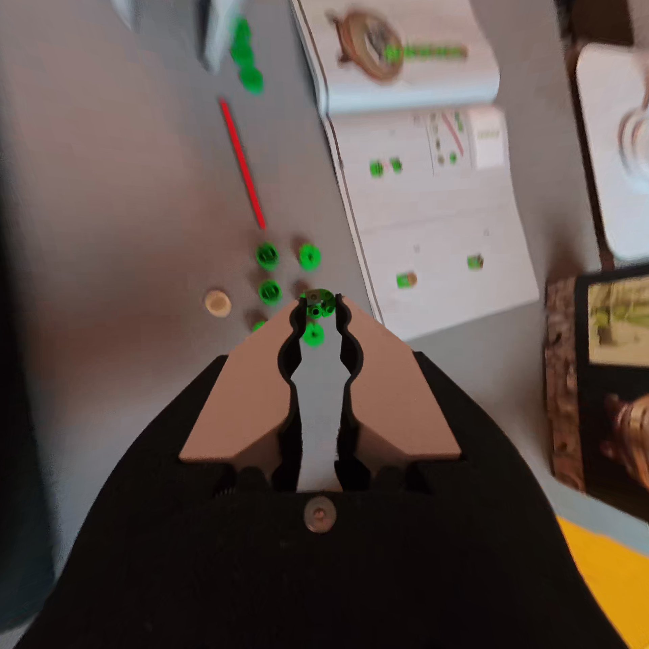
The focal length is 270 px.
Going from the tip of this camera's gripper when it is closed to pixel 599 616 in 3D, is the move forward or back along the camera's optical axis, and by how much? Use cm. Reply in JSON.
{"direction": "back", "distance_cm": 11.1}

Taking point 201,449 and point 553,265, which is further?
point 553,265

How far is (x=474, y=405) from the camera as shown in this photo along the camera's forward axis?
2.99 inches

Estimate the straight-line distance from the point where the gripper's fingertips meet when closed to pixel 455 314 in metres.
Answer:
0.151

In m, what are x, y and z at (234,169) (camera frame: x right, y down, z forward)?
(-0.067, -0.115, 0.203)

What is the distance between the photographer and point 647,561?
176mm

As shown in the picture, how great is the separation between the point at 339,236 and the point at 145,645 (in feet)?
0.725

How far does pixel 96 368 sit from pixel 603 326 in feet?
1.254

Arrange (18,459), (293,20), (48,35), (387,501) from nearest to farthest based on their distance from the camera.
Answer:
(387,501) < (18,459) < (48,35) < (293,20)

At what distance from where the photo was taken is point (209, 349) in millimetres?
194

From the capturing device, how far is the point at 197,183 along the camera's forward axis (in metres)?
0.197

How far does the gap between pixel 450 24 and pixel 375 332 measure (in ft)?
1.067

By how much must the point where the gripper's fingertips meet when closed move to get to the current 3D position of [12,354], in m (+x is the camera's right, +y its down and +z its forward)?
(-0.182, 0.031, 0.007)

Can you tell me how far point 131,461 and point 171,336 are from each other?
142mm

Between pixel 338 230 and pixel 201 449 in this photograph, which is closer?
pixel 201 449

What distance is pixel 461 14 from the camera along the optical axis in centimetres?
25.4

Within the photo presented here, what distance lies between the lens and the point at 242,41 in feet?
0.676

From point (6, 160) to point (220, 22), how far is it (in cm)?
15.8

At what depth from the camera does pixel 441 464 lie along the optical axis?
62 millimetres

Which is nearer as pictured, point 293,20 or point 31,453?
point 31,453

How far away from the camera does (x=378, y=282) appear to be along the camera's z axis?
228 millimetres

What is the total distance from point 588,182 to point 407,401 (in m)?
0.383

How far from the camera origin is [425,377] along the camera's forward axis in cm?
8.6

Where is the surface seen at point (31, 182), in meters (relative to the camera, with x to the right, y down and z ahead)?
(-0.185, -0.090, 0.172)

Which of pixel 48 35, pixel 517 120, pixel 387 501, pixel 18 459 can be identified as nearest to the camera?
pixel 387 501

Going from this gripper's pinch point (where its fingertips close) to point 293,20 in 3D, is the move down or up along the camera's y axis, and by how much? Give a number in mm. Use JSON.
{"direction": "up", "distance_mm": 231}

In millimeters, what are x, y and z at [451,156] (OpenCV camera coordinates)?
(114, -152, 246)
